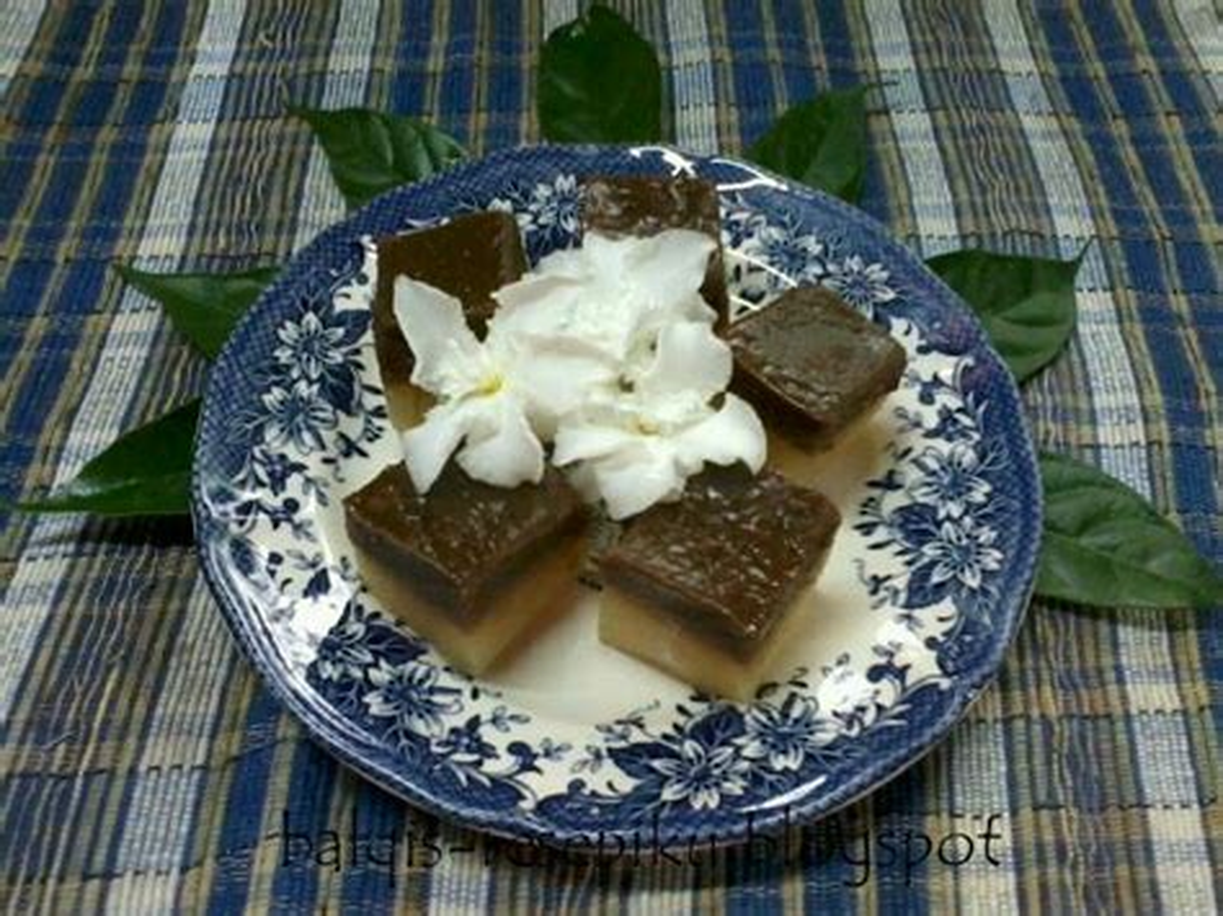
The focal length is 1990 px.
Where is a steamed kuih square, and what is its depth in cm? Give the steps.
Location: (468, 558)
Edges: (352, 540), (576, 574)
Span in pixels = sqrt((576 - 352)**2 + (574 - 540)**2) = 227 px
Physical span ~ 5.2 cm
Depth = focal length * physical span / span in pixels = 1990 * 5.2 / 227 = 45.6 cm
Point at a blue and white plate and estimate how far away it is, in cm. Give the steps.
Location: (581, 690)
Edges: (194, 512), (1030, 566)
Span in pixels = sqrt((1030 - 194)**2 + (566 - 512)**2) = 838 px
Physical span ~ 19.8 cm
Depth = focal length * physical span / span in pixels = 1990 * 19.8 / 838 = 47.0 cm
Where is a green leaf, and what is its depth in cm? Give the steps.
Location: (135, 473)
Edges: (21, 509), (194, 439)
Span in pixels = sqrt((194 - 21)**2 + (509 - 439)**2) = 187 px
Physical span ~ 4.7 cm
Depth = focal length * physical span / span in pixels = 1990 * 4.7 / 187 = 50.0 cm
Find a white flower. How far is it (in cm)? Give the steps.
Location: (486, 388)
Edges: (396, 300), (543, 447)
Span in pixels = sqrt((543 - 396)**2 + (447 - 300)**2) = 208 px
Physical span ~ 4.9 cm
Depth = focal length * physical span / span in pixels = 1990 * 4.9 / 208 = 46.9 cm
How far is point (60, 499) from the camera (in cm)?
50.1
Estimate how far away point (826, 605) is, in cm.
48.0
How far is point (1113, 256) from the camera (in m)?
0.589
